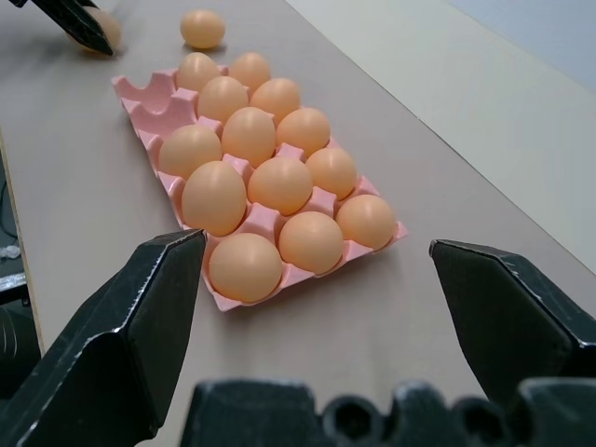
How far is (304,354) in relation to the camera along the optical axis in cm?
20.0

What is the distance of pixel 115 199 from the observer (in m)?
0.254

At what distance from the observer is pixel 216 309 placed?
212 millimetres

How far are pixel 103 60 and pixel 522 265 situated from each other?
41.5 centimetres

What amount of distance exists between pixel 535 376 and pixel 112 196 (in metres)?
0.260

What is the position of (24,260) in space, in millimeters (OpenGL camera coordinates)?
(-158, -22, -214)

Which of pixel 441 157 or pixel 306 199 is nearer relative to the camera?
pixel 306 199

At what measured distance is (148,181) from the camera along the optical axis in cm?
27.2

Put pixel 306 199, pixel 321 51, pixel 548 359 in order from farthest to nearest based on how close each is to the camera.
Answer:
pixel 321 51, pixel 306 199, pixel 548 359

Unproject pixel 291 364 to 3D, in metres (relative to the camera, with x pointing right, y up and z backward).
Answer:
(-0.001, -0.075, -0.195)

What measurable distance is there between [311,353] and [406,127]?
269 mm

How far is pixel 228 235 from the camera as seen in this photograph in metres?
0.222

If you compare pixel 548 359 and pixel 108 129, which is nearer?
pixel 548 359

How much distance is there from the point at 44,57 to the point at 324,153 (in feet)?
0.986

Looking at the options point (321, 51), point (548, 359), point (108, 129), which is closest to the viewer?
point (548, 359)

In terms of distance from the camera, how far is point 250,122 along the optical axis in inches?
10.27

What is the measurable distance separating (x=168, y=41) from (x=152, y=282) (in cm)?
42.8

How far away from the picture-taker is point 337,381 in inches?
7.57

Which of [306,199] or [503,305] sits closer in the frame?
[503,305]

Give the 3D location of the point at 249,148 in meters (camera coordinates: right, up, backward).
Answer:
(-0.031, 0.052, -0.256)

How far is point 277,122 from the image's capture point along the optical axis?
303mm

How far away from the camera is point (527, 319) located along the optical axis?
65 millimetres

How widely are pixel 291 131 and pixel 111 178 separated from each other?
0.137 metres
